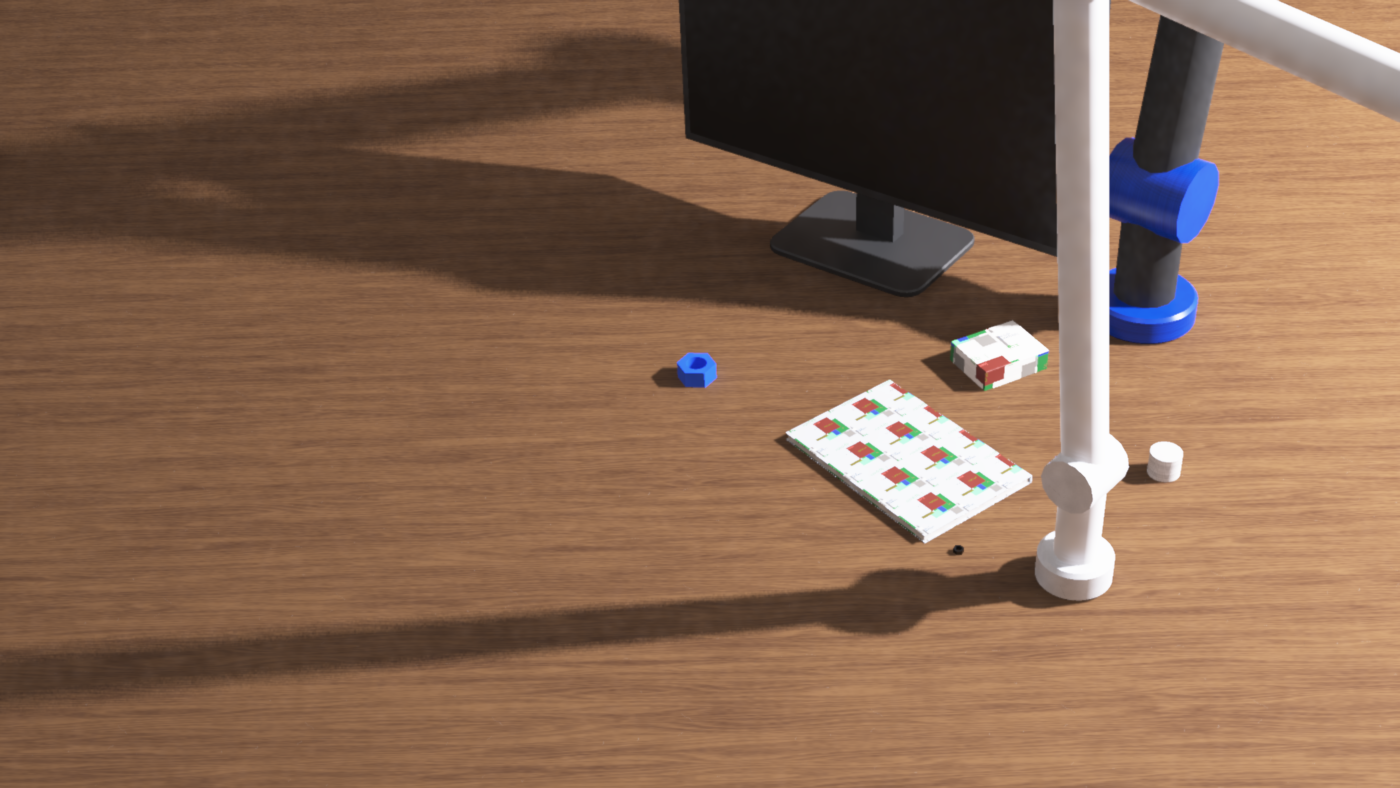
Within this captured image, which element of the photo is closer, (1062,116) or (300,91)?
(1062,116)

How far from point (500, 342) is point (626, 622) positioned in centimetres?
51.1

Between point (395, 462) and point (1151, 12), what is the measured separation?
147.4 centimetres

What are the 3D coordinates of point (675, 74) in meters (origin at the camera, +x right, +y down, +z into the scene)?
(-0.036, -0.474, 2.716)

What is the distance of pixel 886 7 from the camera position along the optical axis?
2.11 metres

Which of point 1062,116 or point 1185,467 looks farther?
point 1185,467

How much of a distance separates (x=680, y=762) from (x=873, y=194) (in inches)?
34.83

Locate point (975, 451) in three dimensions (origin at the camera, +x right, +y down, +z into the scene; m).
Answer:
(0.294, 0.061, 1.957)

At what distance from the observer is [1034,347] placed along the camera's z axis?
207.7 centimetres

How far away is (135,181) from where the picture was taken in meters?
2.52

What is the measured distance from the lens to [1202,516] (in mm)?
1874

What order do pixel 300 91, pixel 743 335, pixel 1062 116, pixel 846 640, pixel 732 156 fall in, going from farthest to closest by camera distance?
1. pixel 300 91
2. pixel 732 156
3. pixel 743 335
4. pixel 846 640
5. pixel 1062 116

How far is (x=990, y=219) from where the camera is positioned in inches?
85.63

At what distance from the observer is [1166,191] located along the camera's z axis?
2009mm

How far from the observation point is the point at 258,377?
213.5 cm

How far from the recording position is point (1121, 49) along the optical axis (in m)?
2.73

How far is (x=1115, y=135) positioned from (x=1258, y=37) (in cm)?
117.7

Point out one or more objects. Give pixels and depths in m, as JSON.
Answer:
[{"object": "nut", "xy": [696, 370], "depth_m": 2.078}, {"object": "book", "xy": [908, 460], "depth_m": 1.950}]
